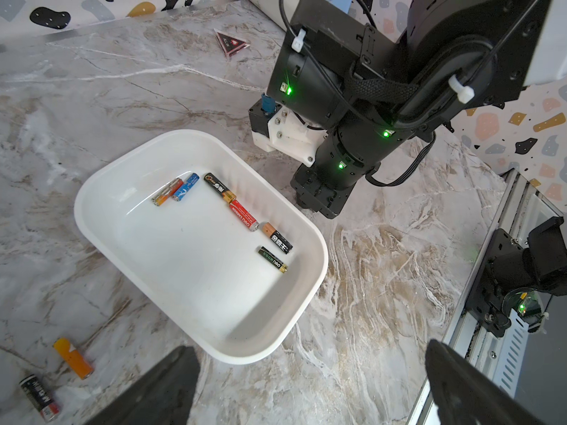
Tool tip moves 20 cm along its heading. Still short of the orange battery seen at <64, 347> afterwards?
no
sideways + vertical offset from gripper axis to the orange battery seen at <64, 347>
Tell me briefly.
You'd move 23.3 cm left and 11.2 cm down.
